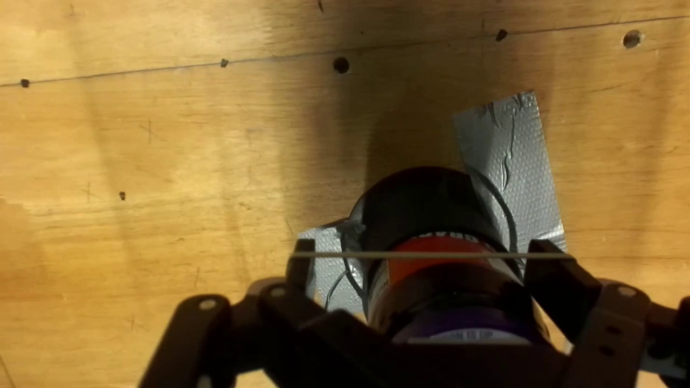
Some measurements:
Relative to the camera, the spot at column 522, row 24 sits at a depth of 21.9 centimeters.
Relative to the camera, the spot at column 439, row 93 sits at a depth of 23.3 centimeters.
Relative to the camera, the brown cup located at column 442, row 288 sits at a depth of 14.6 centimeters.
